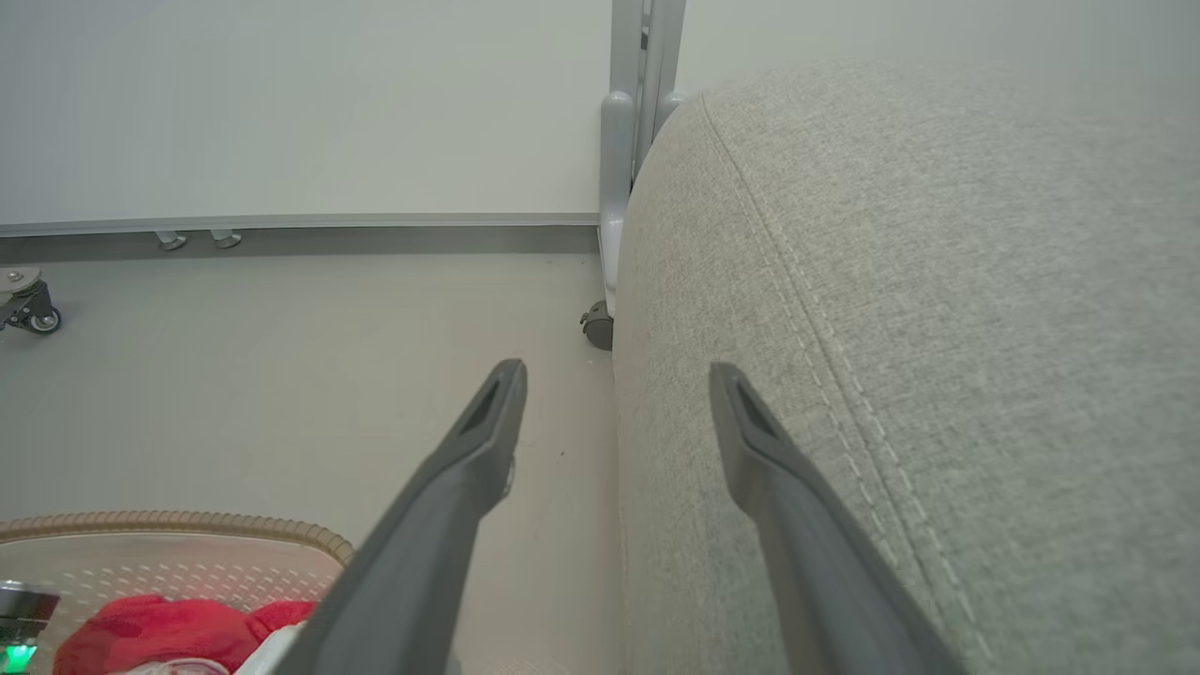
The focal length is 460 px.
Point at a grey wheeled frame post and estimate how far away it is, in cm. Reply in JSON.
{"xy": [609, 188], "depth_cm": 61.1}
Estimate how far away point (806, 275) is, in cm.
14.9
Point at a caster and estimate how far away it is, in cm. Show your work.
Position in the image: (598, 328)
Edges: (590, 309), (609, 350)
Span in pixels = sqrt((609 - 590)^2 + (350 - 309)^2) = 45 px
Actual span: about 5.5 cm
Depth = focal length * actual span / span in pixels = 460 * 5.5 / 45 = 56.2 cm
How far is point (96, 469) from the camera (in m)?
0.44
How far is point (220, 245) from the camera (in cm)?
69.8
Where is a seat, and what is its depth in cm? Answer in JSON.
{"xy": [937, 328], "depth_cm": 11.7}
